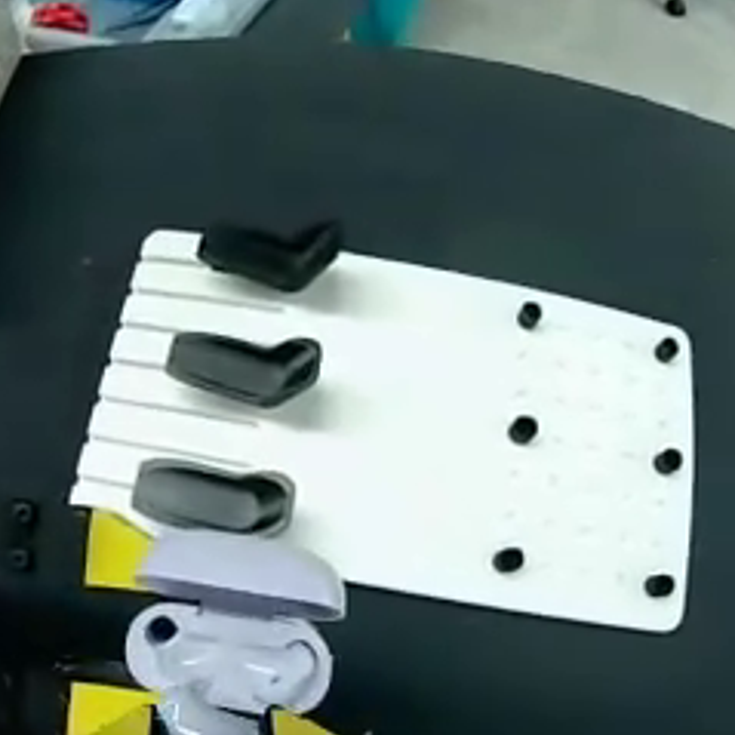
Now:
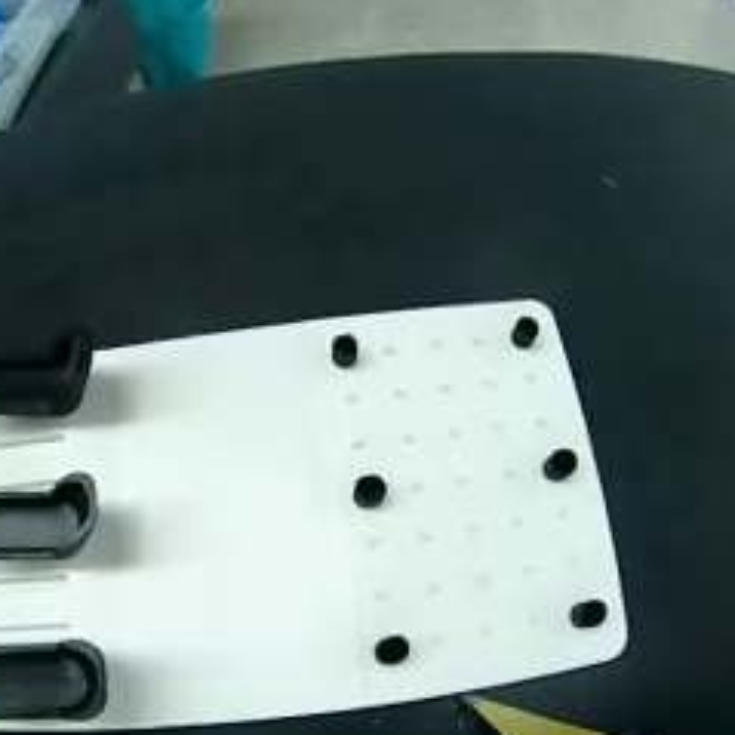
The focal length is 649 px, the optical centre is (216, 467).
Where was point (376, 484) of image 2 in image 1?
[529, 426]
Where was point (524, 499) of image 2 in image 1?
[634, 479]
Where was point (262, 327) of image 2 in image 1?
[465, 275]
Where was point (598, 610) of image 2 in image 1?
[667, 585]
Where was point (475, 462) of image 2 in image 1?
[605, 436]
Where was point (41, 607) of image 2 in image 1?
[227, 442]
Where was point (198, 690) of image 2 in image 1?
[340, 546]
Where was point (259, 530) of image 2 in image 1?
[428, 433]
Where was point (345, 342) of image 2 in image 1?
[532, 309]
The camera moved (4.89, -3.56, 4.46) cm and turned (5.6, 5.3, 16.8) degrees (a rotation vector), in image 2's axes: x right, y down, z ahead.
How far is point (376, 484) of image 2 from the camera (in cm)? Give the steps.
Match in image 1: (529, 426)
Lens distortion: too large to triangulate
Depth: about 23.9 cm
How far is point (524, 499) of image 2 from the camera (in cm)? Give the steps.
Match in image 1: (634, 479)
Lens distortion: too large to triangulate
Depth: about 23.7 cm
